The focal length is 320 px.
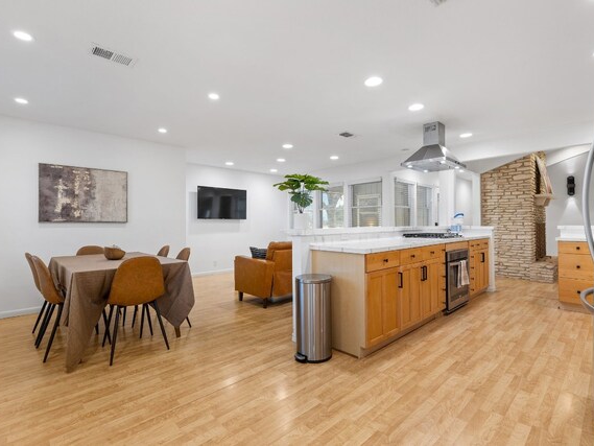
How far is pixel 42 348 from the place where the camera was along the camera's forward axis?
10.4 ft

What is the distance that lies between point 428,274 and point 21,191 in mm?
5345

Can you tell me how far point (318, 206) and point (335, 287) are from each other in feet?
20.5

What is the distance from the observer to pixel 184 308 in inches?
133

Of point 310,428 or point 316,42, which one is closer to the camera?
point 310,428

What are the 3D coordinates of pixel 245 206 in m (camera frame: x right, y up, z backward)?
(-1.35, 0.44, -8.54)

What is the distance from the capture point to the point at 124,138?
5.29 metres

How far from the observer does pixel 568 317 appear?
3.80 meters

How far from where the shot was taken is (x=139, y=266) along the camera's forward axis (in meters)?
2.89

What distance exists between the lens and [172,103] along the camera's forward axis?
153 inches

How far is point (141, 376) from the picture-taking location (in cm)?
253

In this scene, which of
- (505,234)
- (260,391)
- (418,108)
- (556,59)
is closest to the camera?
(260,391)

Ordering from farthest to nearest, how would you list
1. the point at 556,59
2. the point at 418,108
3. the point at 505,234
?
the point at 505,234 > the point at 418,108 > the point at 556,59

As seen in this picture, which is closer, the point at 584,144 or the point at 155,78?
the point at 155,78

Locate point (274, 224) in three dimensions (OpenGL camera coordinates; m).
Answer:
(-0.67, -0.03, -9.43)

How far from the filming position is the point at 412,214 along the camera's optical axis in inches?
319

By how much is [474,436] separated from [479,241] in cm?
382

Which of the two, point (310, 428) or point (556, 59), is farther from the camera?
point (556, 59)

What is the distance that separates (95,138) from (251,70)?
330 centimetres

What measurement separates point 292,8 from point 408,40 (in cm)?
98

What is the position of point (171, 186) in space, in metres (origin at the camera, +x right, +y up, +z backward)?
(-2.25, 0.66, -5.82)

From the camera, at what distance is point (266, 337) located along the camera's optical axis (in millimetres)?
3329

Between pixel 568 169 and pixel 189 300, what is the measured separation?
9.77 meters
